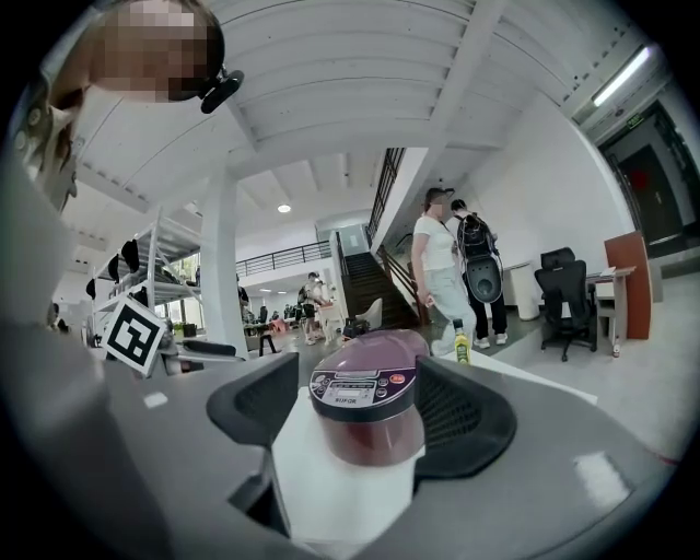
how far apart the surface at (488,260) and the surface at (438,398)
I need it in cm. Roughly 175.1 cm.
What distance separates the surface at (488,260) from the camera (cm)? 130.7 cm from the camera.
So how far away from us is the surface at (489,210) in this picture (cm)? 218.6 cm from the camera.
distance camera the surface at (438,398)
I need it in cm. About 6.6 cm.
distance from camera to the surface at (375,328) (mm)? 1416 mm, roughly.
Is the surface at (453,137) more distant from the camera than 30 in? Yes
